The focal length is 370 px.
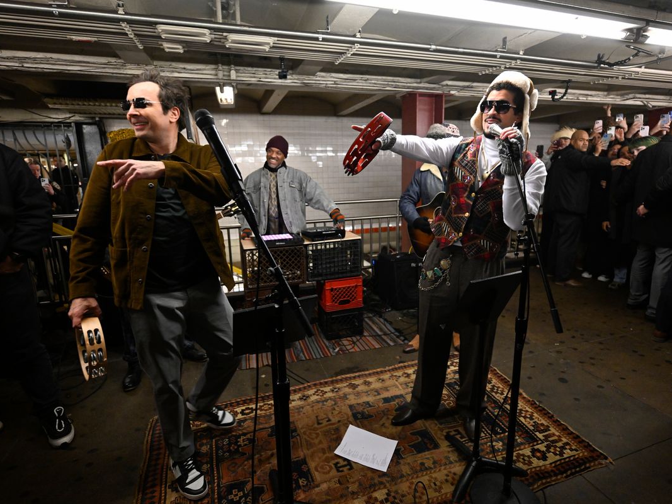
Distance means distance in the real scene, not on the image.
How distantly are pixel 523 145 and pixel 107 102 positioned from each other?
5771 millimetres

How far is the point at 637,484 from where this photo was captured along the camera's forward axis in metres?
1.94

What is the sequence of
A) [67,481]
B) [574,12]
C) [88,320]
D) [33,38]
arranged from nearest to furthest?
[88,320] → [67,481] → [574,12] → [33,38]

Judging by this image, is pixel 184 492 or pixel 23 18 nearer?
pixel 184 492

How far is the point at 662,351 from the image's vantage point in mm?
3351

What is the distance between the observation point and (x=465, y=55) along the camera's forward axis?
374 centimetres

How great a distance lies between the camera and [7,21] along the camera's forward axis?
2.82 meters

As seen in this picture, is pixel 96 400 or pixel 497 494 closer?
pixel 497 494

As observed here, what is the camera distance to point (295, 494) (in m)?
1.93

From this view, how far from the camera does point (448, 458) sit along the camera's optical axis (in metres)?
2.13

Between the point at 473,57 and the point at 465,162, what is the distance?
8.37 ft

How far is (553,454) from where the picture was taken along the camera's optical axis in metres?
2.15

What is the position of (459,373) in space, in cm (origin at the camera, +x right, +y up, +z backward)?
(77, -76, -232)

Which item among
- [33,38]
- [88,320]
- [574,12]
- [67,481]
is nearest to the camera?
[88,320]

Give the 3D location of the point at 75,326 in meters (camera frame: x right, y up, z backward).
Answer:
(-1.15, -0.33, -1.68)

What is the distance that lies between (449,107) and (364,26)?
18.7ft

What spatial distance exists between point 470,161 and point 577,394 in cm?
206

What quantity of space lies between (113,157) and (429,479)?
7.42ft

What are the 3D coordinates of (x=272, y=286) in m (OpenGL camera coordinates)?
(-0.60, -0.32, -3.56)

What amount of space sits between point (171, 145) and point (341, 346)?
2446mm

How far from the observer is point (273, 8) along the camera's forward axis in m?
3.79

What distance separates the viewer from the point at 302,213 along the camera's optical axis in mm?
4267
